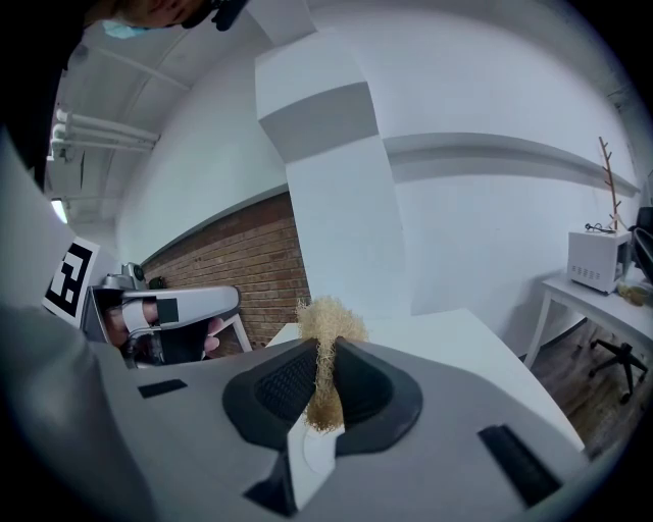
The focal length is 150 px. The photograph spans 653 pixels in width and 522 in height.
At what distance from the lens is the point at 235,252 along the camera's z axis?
37.91 inches

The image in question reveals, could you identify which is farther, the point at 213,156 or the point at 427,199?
the point at 213,156

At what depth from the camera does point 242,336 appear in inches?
40.76

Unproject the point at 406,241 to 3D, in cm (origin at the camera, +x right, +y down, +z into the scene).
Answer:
(37.1, -10.1, 66.8)

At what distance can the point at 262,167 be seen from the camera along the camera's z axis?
0.66m

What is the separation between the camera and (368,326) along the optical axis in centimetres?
55.5

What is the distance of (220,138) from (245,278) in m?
0.94

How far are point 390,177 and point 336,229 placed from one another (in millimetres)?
272

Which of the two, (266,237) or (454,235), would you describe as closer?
(454,235)

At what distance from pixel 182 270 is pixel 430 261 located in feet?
6.65

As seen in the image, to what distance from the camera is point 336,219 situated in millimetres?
562

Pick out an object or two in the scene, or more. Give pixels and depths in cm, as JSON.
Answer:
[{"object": "scrubber", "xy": [324, 322], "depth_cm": 10.9}]

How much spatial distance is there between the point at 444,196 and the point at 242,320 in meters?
1.50

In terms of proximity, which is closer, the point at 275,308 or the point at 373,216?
the point at 373,216

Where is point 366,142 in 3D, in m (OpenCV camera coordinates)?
(0.148, -0.444, 0.475)

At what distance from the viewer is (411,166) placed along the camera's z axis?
0.60 m

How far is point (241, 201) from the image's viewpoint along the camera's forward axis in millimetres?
727

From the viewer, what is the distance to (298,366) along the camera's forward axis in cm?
7.8
